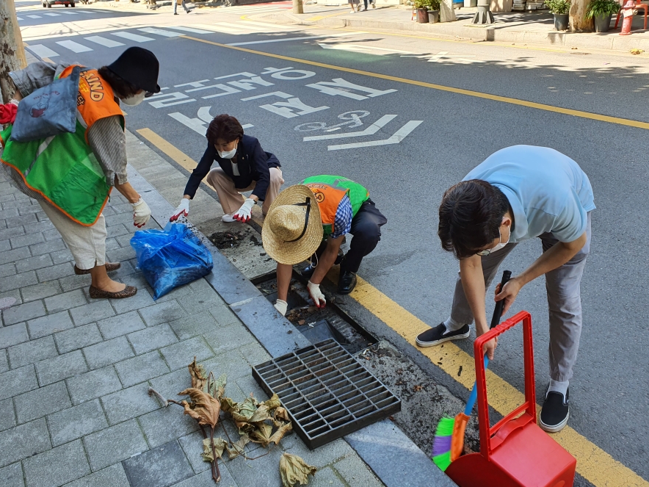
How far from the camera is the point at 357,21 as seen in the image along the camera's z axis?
696 inches

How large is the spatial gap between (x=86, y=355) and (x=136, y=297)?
2.13ft

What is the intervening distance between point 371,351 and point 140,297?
1571 mm

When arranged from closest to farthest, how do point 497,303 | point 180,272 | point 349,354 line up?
point 497,303, point 349,354, point 180,272

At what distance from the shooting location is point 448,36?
14.1 meters

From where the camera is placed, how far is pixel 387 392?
274 centimetres

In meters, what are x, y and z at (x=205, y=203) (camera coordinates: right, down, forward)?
(-1.12, -0.38, 5.25)

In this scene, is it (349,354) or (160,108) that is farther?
(160,108)

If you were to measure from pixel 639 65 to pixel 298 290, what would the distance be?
818cm

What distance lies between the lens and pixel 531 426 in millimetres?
2274

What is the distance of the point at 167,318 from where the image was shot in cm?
341

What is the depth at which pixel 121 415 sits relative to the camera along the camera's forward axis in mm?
2653

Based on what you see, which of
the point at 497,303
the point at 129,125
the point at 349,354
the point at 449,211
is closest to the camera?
the point at 449,211

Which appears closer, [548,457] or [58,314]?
[548,457]

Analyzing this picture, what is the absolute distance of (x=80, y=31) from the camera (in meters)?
21.7

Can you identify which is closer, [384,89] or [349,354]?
[349,354]

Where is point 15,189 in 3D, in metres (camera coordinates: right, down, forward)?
(-3.06, -0.54, 5.48)

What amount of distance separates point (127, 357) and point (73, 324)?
21.7 inches

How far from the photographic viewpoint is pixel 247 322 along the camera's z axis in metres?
3.35

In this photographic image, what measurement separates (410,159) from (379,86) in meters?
3.54

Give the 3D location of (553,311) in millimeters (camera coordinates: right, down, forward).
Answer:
(1072, 317, 2638)

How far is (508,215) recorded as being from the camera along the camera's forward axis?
205 cm

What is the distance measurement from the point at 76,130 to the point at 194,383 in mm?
1583
